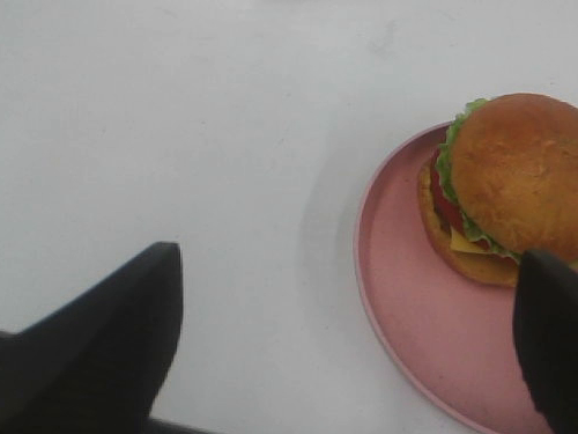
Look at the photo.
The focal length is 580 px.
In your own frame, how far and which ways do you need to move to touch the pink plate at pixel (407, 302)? right: 3.4 cm, down: 14.3 cm, forward: 18.5 cm
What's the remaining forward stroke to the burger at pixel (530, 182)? 17.0 cm
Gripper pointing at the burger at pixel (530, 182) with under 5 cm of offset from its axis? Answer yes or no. no
